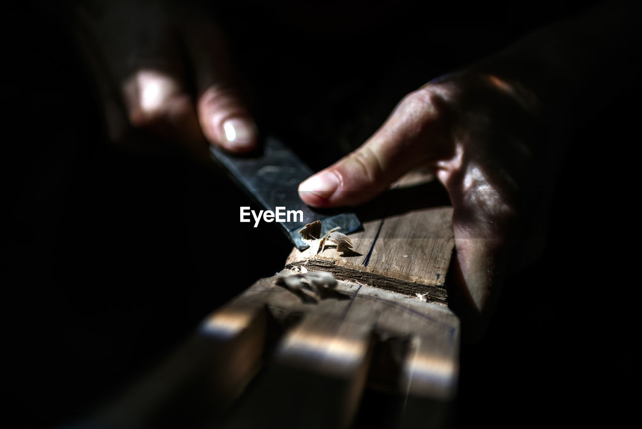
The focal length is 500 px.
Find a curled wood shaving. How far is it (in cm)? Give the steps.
Location: (309, 285)
Edge pixels: (275, 283), (336, 286)
Apparent size = √((336 − 275)² + (286 − 283)²) = 61 px
Real size ≈ 2.2 cm
Distance = focal length × real size ÷ apparent size = 500 × 2.2 ÷ 61 = 18.0 cm
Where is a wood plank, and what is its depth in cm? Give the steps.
Location: (393, 254)
Edge pixels: (286, 266), (454, 247)
Apparent size = √((454 − 286)² + (266 − 247)²) = 169 px
Real size ≈ 7.0 cm
Distance = focal length × real size ÷ apparent size = 500 × 7.0 ÷ 169 = 20.7 cm
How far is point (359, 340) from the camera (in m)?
0.157
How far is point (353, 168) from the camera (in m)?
0.235
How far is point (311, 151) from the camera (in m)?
0.301
